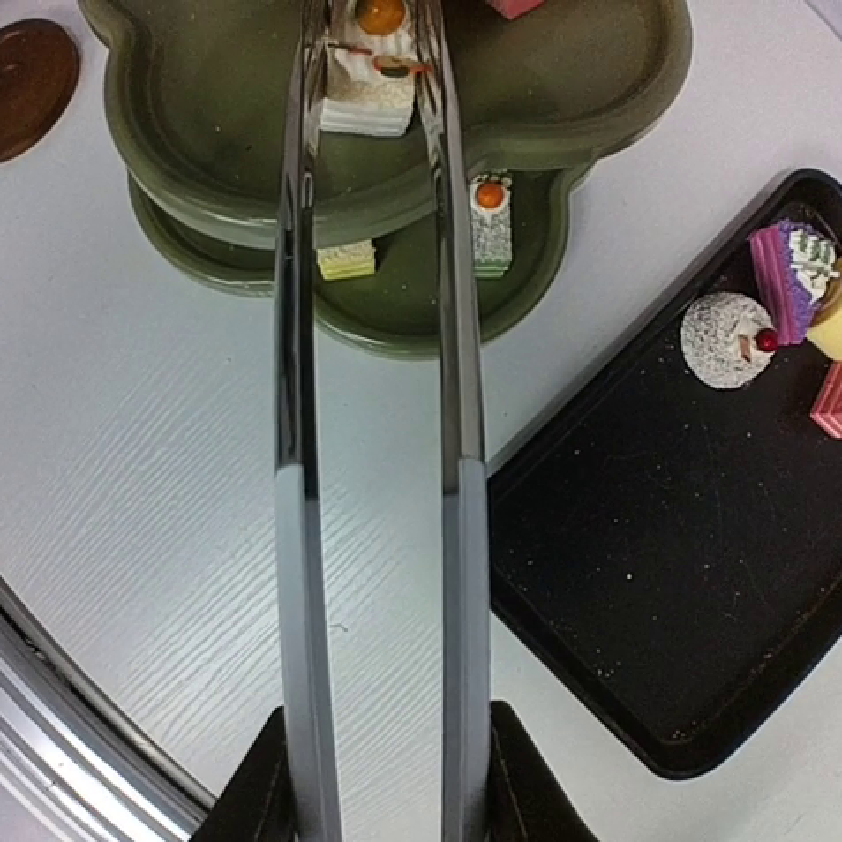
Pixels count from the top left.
[request] right or left: where does the pink cake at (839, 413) have to go to get to the black tray at (689, 539)?
[reply] left
[request] Where the cherry at (765, 339) currently is, that's where the pink cake at (839, 413) should go; what's the move in the camera's left/right, up/down and forward/back directions?
[reply] left 63 mm / up 39 mm / back 10 mm
[request] If the robot picked up the black tray at (689, 539), which way would it have to carry it in the image to reach the cherry, down or up?
[reply] up
[request] gripper goes 100 mm forward, fingertips past the black tray at (689, 539)? Yes or no?
[reply] no
